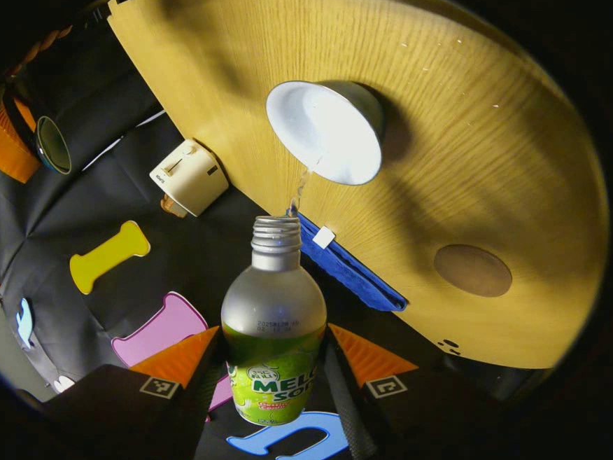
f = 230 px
From this vantage point, how far off is the surface at column 172, row 96? No need to be exact. Reply in plain English. Answer: 31 centimeters or so.
Give an estimate of the distance between the surface at column 224, row 358 and the surface at column 172, row 96. No need to be exact. Reply in plain English. Answer: They're about 49 centimeters apart.
How much larger is the depth of the surface at column 395, row 192 than that of the surface at column 453, row 208? No need to be exact. Reply in plain English. Answer: Estimated 4 centimeters.
For this image, determine the depth of the surface at column 224, row 358. No need to be exact. Reply in plain English. Answer: I'd estimate 11 centimeters.
From the camera's viewpoint, is the surface at column 154, row 232 closer in than the surface at column 249, row 164? Answer: No
